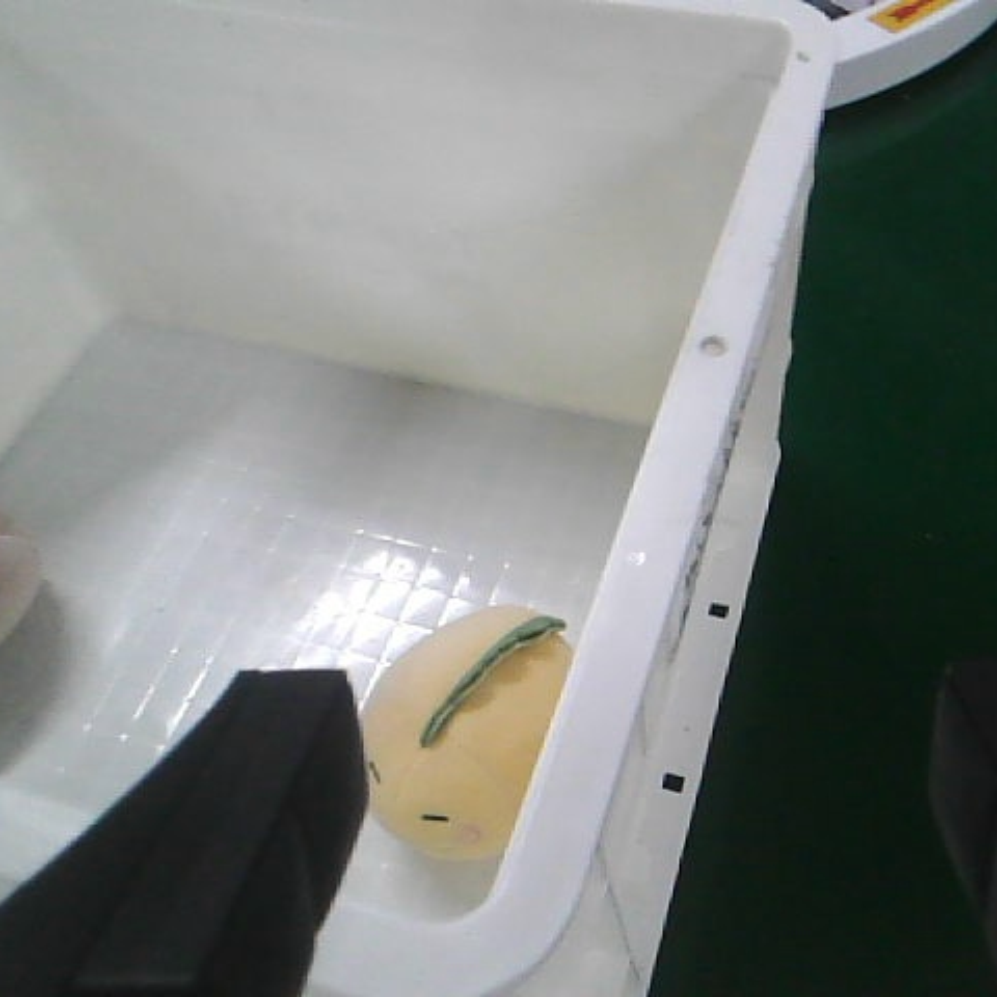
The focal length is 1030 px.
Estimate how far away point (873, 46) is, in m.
0.546
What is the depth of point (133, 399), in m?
0.480
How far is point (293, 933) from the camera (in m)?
0.090
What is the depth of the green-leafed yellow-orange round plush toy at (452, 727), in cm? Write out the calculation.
Physical span ≈ 8.3 cm
Opposite edges: (410, 845), (497, 606)
Span in the image = √((497 − 410)² + (845 − 606)²) = 254 px
Distance = focal length × physical span ÷ span in the image = 1030 × 8.3 ÷ 254 = 33.7 cm
